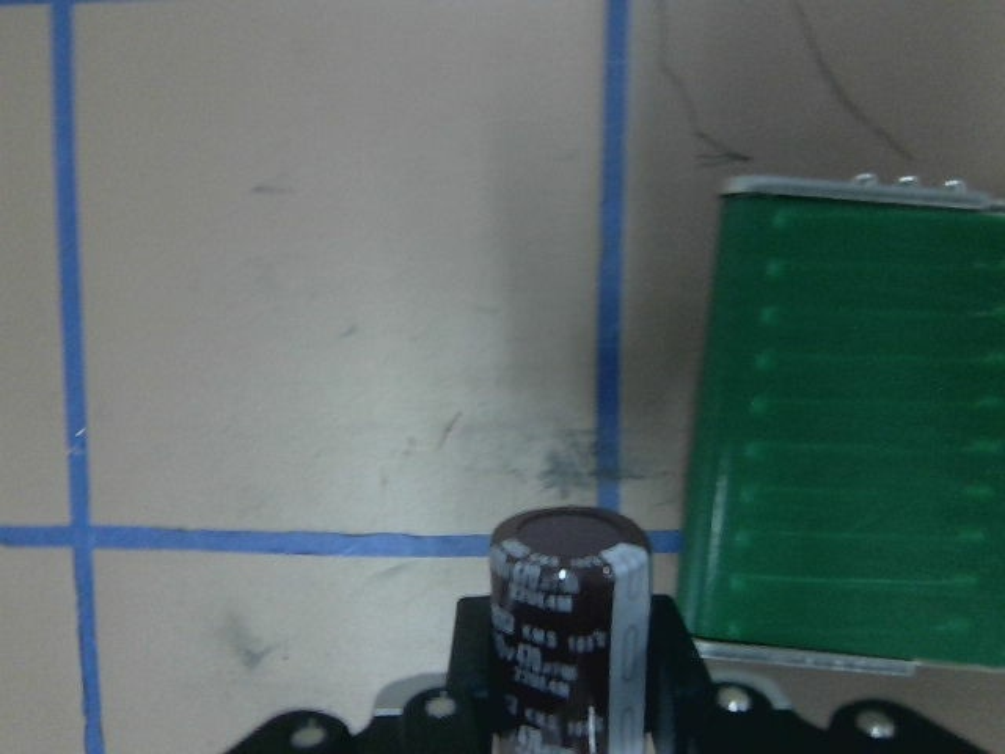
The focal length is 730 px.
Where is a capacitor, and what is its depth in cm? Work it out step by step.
Position in the image: (570, 569)
Opposite edges: (492, 629), (647, 629)
Size in pixels = 647 - 492 = 155 px
Real size ≈ 3.0 cm
Distance from the camera = focal length · real size / size in pixels = 730 · 3.0 / 155 = 14.1 cm
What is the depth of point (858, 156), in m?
0.298
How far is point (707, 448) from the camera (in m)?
0.260
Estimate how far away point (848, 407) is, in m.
0.243
